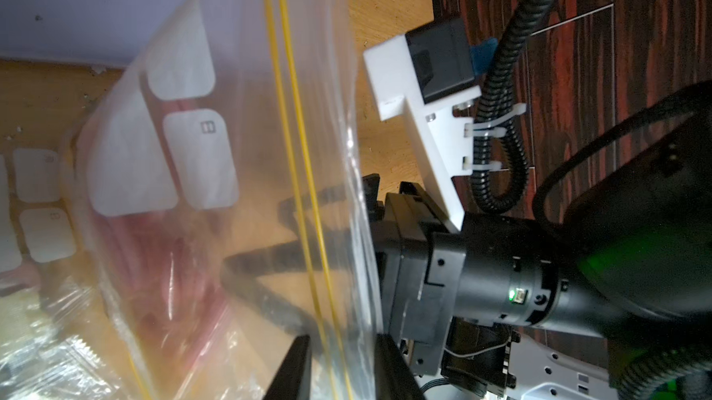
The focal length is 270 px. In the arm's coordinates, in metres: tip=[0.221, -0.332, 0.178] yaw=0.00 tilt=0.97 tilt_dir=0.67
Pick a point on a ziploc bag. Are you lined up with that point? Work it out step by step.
Ziploc bag: at (37, 357)
Where the gripper would land, going straight down: (338, 348)
Gap right in the image ~ -0.070 m
Gap up in the image ~ -0.023 m
Image right, in the arm's axes = (cos(yaw), sin(yaw)) = (cos(0.00), sin(0.00)) = (1.000, 0.000)
Image up, in the arm's axes = (-sin(yaw), cos(yaw)) = (0.000, 1.000)
Move = gap right * image right + gap up * image up = -0.070 * (1.000, 0.000) + (-0.023) * (0.000, 1.000) = (-0.070, -0.023) m
Goal = tip + move = (0.221, -0.332) + (-0.070, -0.023) = (0.151, -0.355) m
Length of the move = sqrt((-0.070)**2 + (-0.023)**2) = 0.074 m
Lined up (within 0.02 m)? 0.074 >= 0.02, so no
